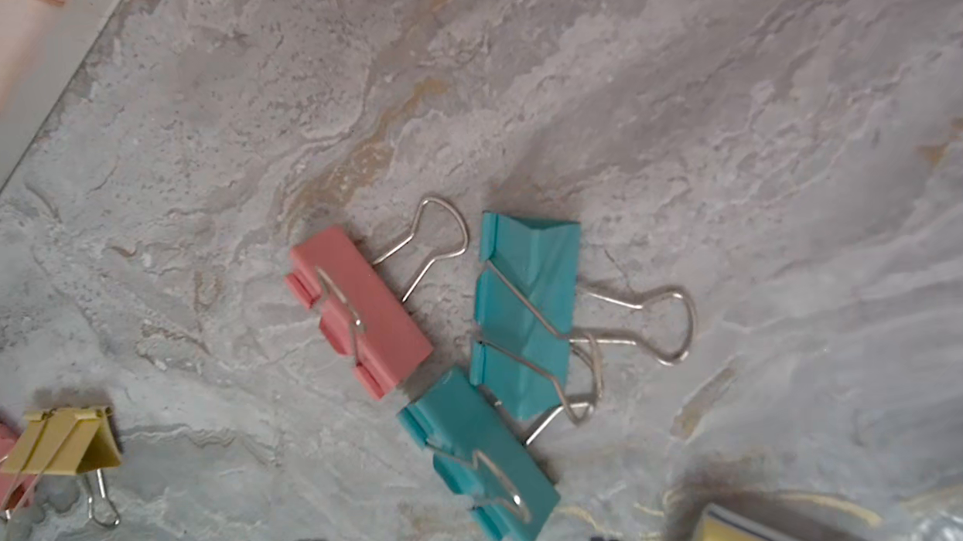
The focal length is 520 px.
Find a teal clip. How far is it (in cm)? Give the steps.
Pixel: (483, 463)
Edge pixels: (428, 390), (537, 535)
Size in the image = √((537 - 428)² + (535 - 390)²) = 181 px
Physical size ≈ 5.2 cm
Depth = focal length · physical size / size in the image = 520 · 5.2 / 181 = 14.9 cm
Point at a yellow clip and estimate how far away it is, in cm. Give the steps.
Pixel: (66, 444)
Edge pixels: (60, 408), (62, 474)
Size in the image = √((62 - 60)² + (474 - 408)²) = 66 px
Physical size ≈ 3.0 cm
Depth = focal length · physical size / size in the image = 520 · 3.0 / 66 = 23.6 cm
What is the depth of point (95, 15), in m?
0.21
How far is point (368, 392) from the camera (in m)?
0.17
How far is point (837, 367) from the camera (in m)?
0.13
